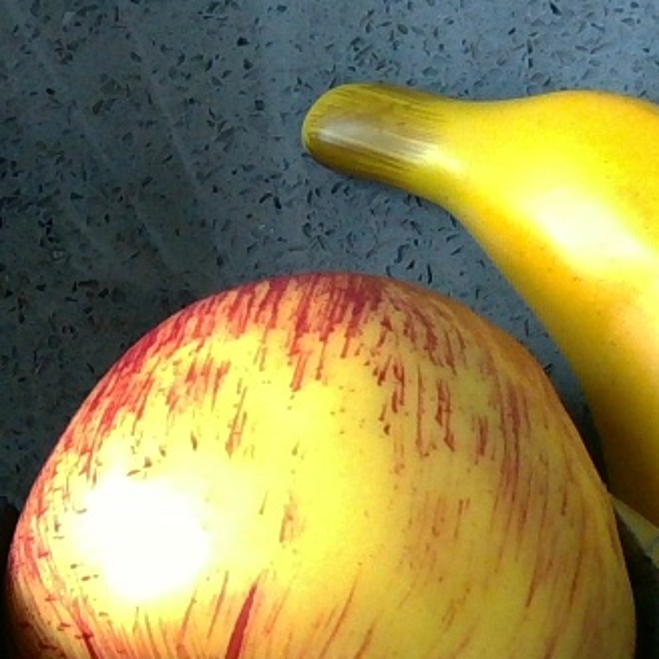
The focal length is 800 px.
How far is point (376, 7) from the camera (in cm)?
16.3
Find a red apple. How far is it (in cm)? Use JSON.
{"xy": [320, 593], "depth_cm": 6.5}
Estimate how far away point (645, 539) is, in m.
0.087
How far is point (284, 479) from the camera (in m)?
0.068
